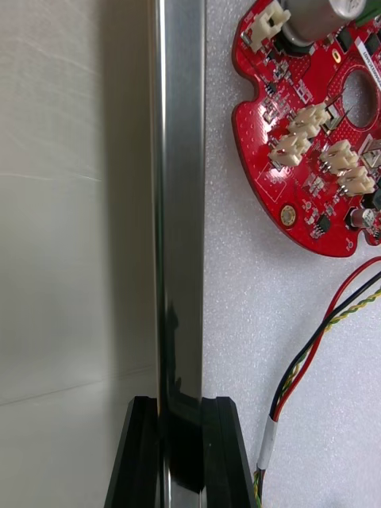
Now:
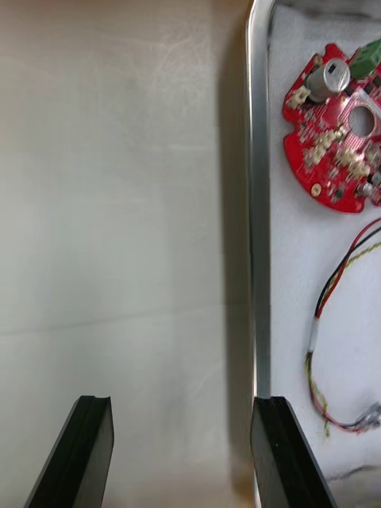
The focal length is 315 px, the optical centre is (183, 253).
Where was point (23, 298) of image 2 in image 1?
out of view
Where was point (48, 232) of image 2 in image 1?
out of view
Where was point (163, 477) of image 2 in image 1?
out of view
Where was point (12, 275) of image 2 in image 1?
out of view
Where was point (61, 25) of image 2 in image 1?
out of view
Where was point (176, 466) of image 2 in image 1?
out of view
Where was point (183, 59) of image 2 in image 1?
out of view
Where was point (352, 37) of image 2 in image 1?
out of view
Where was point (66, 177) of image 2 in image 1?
out of view
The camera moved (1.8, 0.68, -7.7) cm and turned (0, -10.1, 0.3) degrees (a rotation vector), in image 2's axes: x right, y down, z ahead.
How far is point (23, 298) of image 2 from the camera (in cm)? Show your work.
Same point in image 1: out of view, so can't triangulate
Estimated depth ≈ 17.2 cm
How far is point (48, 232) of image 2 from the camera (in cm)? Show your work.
Same point in image 1: out of view, so can't triangulate
Estimated depth ≈ 16.6 cm
